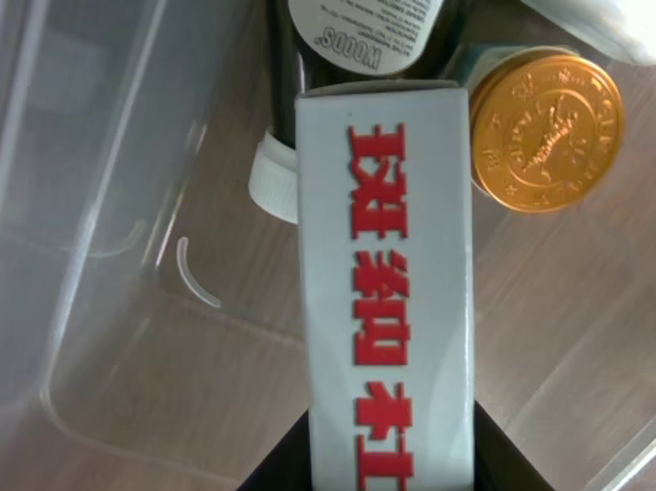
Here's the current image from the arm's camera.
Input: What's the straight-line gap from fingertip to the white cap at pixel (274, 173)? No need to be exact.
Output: About 8 cm from the white cap at pixel (274, 173).
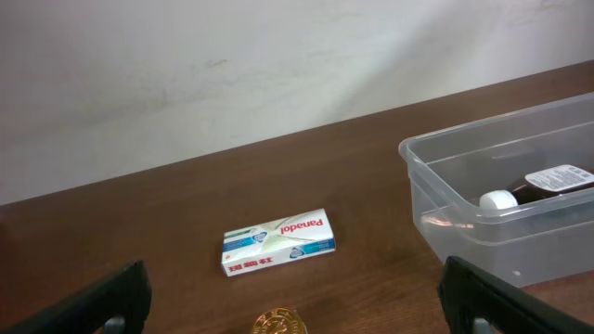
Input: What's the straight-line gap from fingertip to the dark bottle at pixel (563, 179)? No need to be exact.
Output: About 34 cm from the dark bottle at pixel (563, 179).
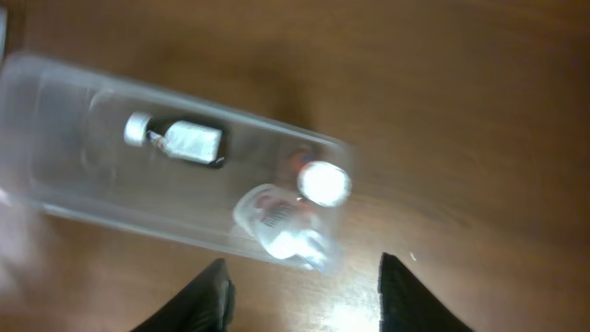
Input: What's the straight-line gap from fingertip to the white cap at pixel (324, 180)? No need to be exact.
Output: About 15 cm from the white cap at pixel (324, 180).
